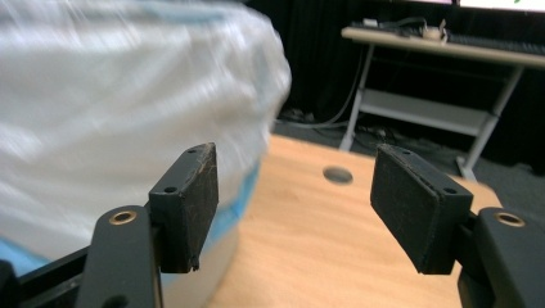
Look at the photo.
Measured from the camera, the closer of point (180, 44) and point (375, 59) is point (180, 44).
The depth gap between point (523, 291) and the farther point (530, 96) is 62 inches.
From the viewpoint of this photo, point (228, 295) is 11 inches away.
From the viewpoint of this photo, point (343, 119) is 82 inches away.
Measured in 3D, the distance from point (523, 291) to point (343, 119) is 83 inches.
